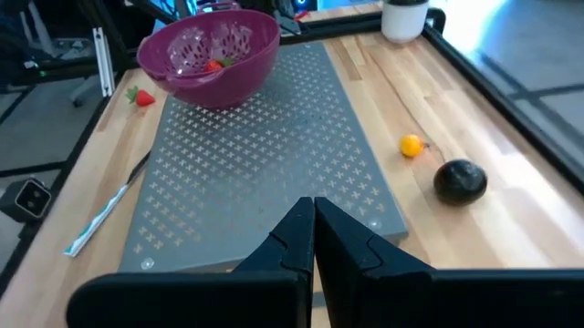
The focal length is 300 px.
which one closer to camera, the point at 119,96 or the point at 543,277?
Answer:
The point at 543,277.
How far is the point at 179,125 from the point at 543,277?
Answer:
33.9 cm.
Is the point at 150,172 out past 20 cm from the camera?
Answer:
Yes.
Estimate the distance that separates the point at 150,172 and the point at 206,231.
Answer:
9.7 cm.
